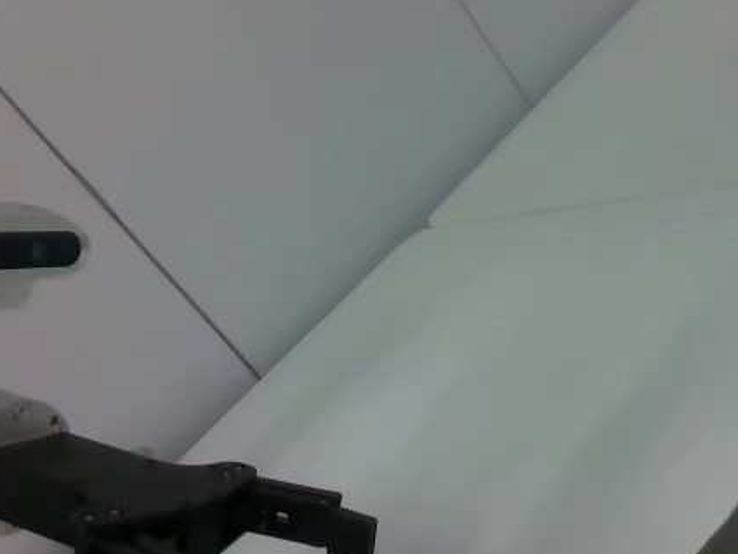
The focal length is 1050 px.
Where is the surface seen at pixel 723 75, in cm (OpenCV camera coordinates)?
(26.4, -15.0, 77.2)

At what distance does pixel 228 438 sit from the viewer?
85.1cm

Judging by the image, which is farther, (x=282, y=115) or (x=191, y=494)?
(x=282, y=115)

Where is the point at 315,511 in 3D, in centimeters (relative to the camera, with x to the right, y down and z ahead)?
(-2.2, 9.5, 42.8)

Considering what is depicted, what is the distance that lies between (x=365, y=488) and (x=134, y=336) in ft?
1.16

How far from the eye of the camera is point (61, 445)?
44.8cm

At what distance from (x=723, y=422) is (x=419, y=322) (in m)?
0.36

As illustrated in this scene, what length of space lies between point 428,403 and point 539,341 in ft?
0.27

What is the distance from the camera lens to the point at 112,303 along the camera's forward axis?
0.89m

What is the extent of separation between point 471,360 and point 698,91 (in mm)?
290

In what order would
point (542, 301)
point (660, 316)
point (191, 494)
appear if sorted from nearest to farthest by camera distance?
point (191, 494), point (660, 316), point (542, 301)

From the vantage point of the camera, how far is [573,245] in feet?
2.30

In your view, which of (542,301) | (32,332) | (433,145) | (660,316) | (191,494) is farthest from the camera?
(433,145)

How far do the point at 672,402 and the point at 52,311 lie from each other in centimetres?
55.8

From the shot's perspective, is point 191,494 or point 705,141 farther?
point 705,141

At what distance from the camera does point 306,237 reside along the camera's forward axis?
0.97 meters

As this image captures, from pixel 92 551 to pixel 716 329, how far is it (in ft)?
0.99

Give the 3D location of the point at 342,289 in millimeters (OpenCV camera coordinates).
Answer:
(-24, 11, 978)

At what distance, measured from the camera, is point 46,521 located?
409mm

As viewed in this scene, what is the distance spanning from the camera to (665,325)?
53.8 cm

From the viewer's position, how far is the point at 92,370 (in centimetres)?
88.6

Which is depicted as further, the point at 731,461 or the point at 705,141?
the point at 705,141

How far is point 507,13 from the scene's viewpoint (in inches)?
41.68
